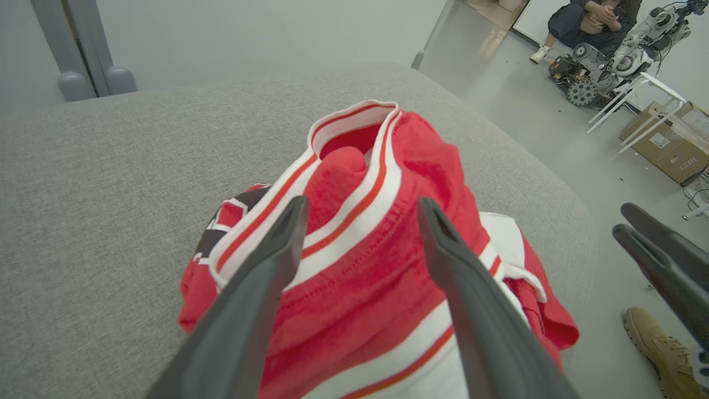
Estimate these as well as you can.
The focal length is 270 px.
<question>Judge whether the small wheeled machine at (x=604, y=63) lies more than 1 metre away from the camera. Return a boolean.</question>
<answer>true</answer>
<question>Which one's nearer, the point at (x=220, y=110) or the point at (x=171, y=163)?</question>
<answer>the point at (x=171, y=163)</answer>
<question>Distance between the point at (x=149, y=359) and the small wheeled machine at (x=604, y=63) please
Use m. A rough figure will do.</question>
<answer>3.94 metres</answer>
